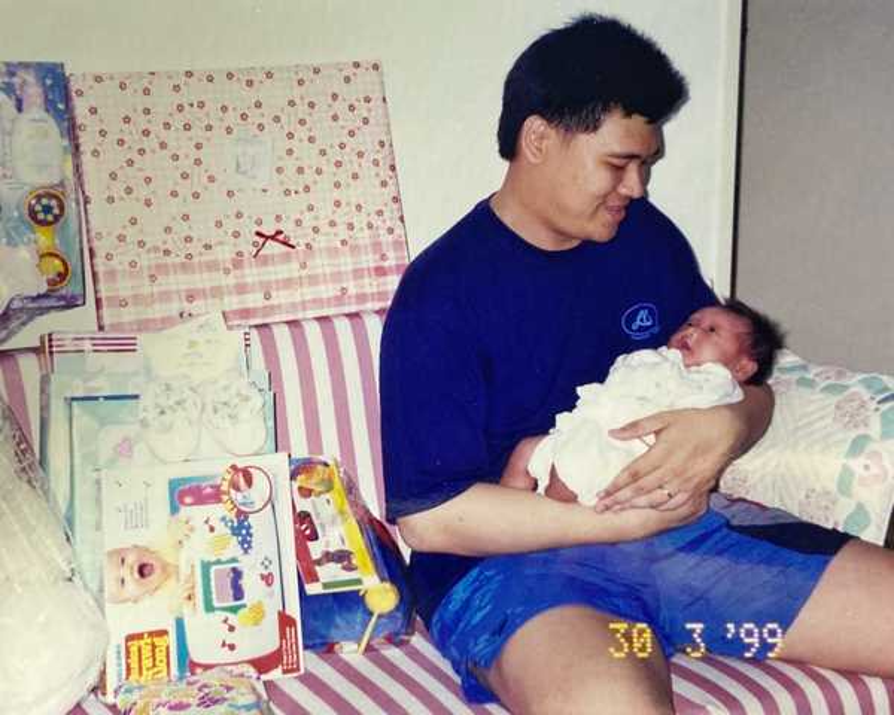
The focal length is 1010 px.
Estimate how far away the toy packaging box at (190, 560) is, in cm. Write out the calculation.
Opposite edges: (201, 460), (201, 670)
True span ~ 29.5 cm
Apparent span = 670 - 460 = 210 px
Depth = focal length * true span / apparent span = 1010 * 29.5 / 210 = 141.9 cm
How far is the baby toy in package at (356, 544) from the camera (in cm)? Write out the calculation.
Opposite edges: (318, 455), (333, 650)
True span ~ 29.0 cm
Apparent span = sqrt((333 - 318)**2 + (650 - 455)**2) = 196 px
Depth = focal length * true span / apparent span = 1010 * 29.0 / 196 = 149.4 cm
